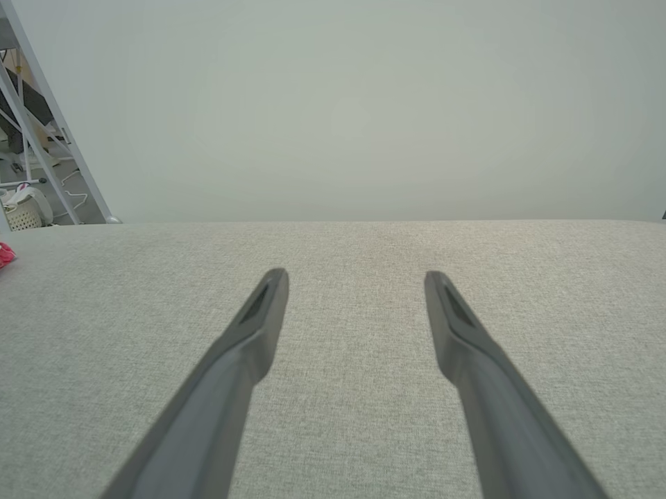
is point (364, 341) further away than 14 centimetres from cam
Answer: yes
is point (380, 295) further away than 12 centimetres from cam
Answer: yes
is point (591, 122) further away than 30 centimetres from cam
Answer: yes
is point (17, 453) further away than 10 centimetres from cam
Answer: yes
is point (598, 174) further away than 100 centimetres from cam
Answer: no
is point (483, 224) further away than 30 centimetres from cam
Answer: yes
